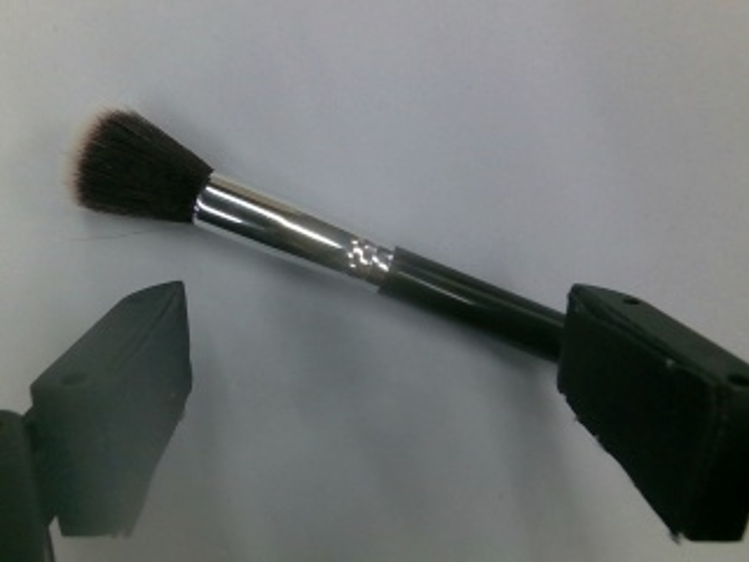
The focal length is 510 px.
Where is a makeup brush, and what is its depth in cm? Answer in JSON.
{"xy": [141, 176], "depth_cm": 11.1}
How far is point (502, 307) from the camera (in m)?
0.12
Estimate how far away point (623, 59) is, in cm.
12.0
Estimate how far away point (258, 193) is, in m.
0.12
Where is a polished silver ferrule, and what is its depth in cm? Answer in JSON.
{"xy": [235, 209], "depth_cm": 11.5}
